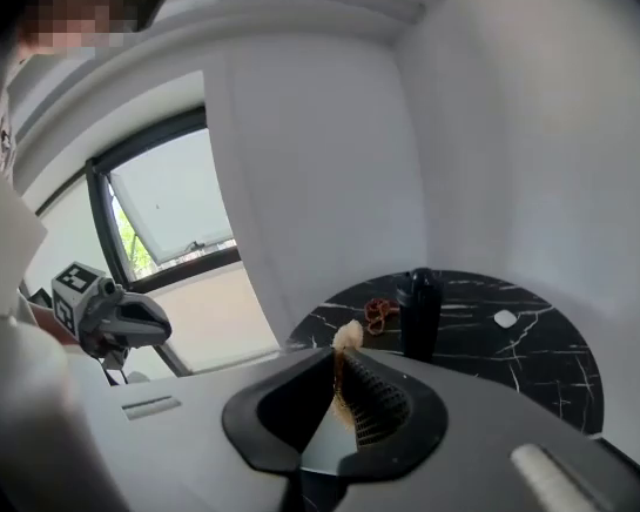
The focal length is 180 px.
Work out how far the surface at x=435, y=256 is from the camera's viewpoint. In mm, please. A rough figure will do. Say it as you would aloud.
Answer: nine hundred sixty-six millimetres
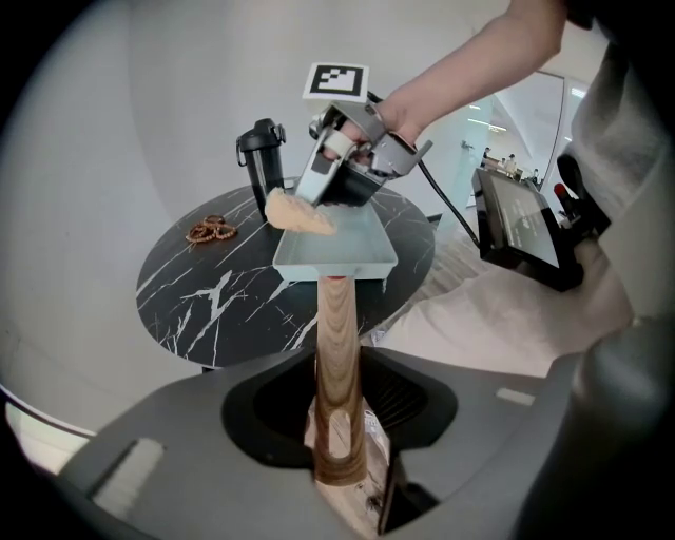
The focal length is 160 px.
Work out how far the long wooden handle seen at x=338, y=359 is from the camera's viewpoint. In mm, please. A rough figure will do. Say it as you would aloud.
Answer: ninety-six millimetres
